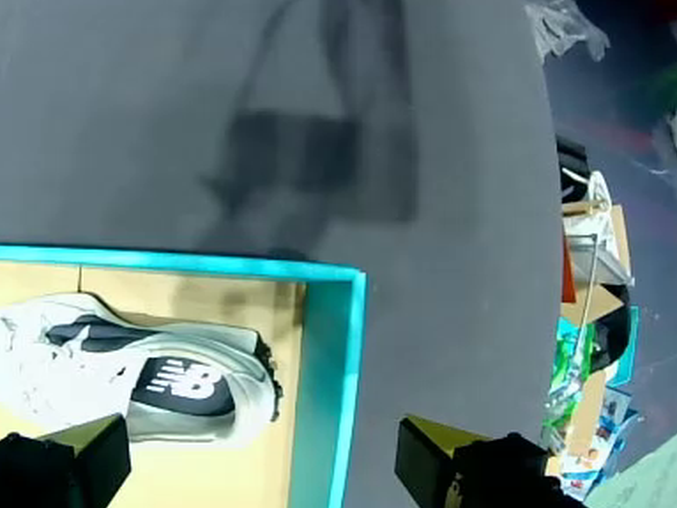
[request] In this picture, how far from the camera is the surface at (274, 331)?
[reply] 33.4cm
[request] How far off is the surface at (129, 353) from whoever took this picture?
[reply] 21.0cm
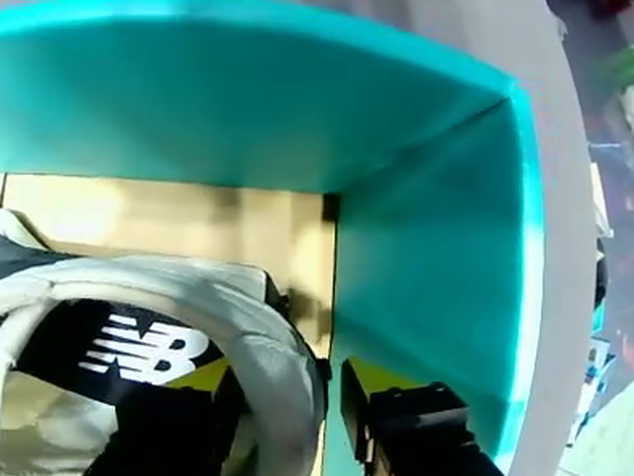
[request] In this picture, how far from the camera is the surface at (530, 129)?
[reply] 7.5cm
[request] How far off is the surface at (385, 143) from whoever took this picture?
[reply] 11.6cm
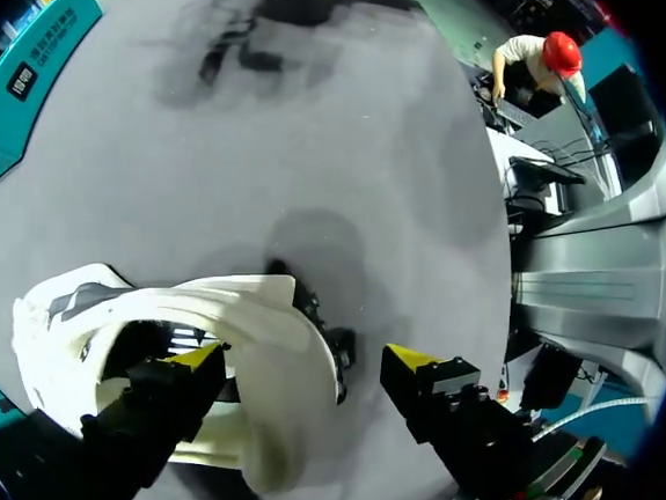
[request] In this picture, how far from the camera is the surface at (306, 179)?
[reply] 17.0cm
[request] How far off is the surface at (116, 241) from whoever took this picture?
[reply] 13.6cm
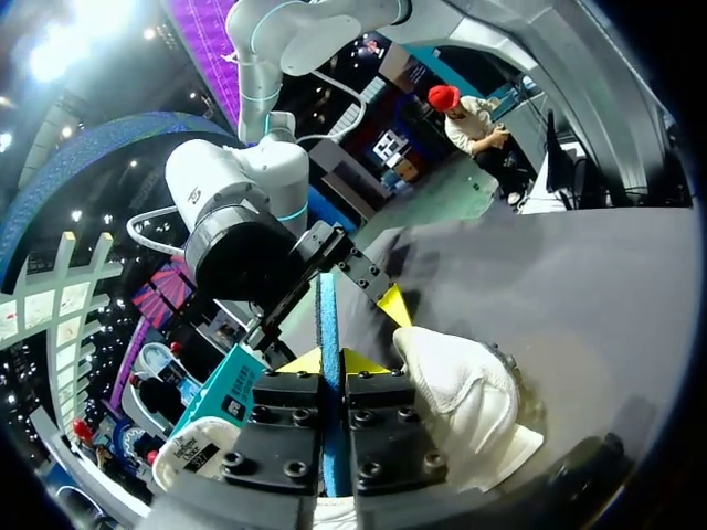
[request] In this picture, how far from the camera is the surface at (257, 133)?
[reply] 48.9cm
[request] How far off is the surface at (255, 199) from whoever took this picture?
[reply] 23.0cm
